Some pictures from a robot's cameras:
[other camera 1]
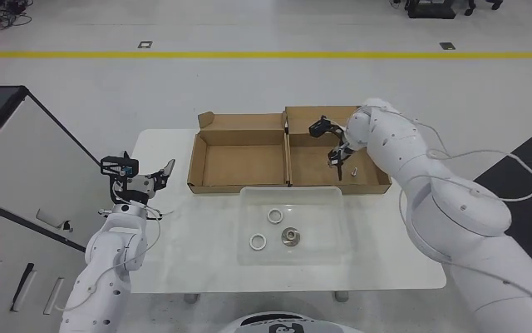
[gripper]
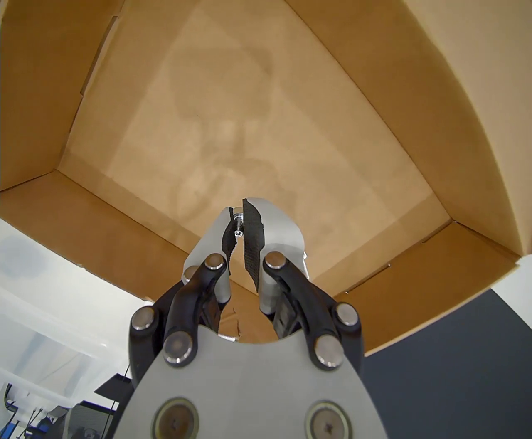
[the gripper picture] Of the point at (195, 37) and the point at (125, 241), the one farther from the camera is the point at (125, 241).
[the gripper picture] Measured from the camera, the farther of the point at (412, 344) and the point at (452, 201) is the point at (412, 344).
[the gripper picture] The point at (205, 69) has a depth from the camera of 130mm.
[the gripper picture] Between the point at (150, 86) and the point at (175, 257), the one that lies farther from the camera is the point at (175, 257).
